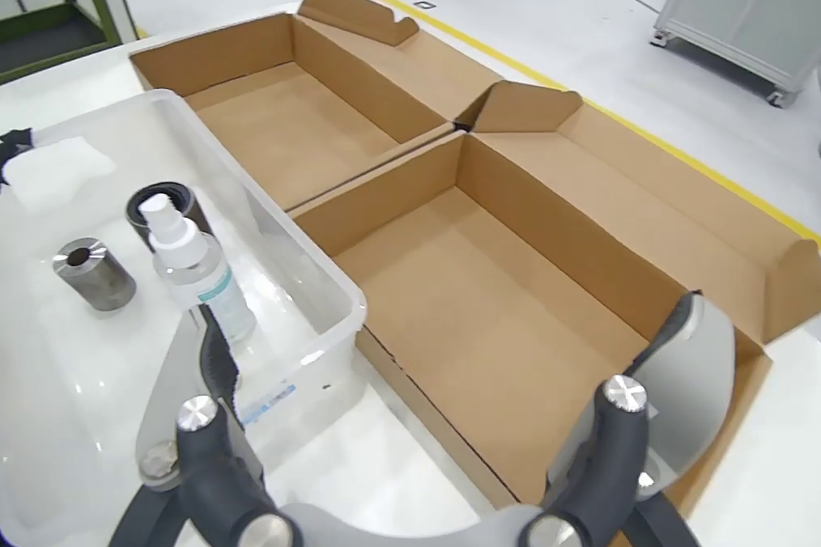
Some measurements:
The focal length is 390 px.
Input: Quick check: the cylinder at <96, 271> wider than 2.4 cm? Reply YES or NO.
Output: YES.
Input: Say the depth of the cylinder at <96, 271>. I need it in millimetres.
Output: 289 mm.
